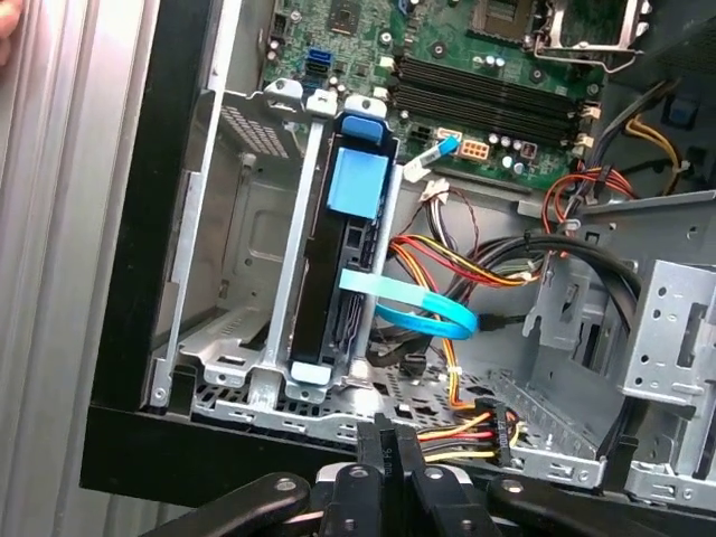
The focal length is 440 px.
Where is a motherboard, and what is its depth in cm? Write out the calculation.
Position in the image: (451, 64)
Opposite edges: (266, 56), (598, 102)
Apparent size = sqrt((598 - 266)^2 + (102 - 56)^2) = 335 px
Actual size ≈ 23.6 cm
Distance = focal length * actual size / apparent size = 440 * 23.6 / 335 = 31.0 cm
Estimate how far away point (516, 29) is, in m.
0.317
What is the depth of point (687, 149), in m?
0.340
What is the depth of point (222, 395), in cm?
19.2
